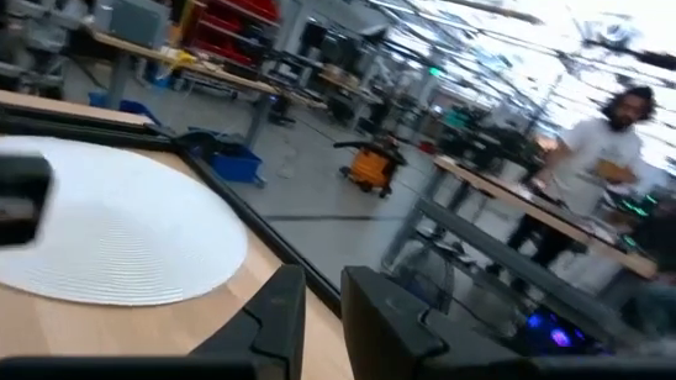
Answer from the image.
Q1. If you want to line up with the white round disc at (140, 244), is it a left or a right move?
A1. Left for the white round disc at (140, 244).

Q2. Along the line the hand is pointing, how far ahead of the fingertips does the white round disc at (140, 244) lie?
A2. Estimated 31.1 cm.

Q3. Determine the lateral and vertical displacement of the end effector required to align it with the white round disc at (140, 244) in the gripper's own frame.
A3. You'd move 17.4 cm to the left and 14.5 cm down.

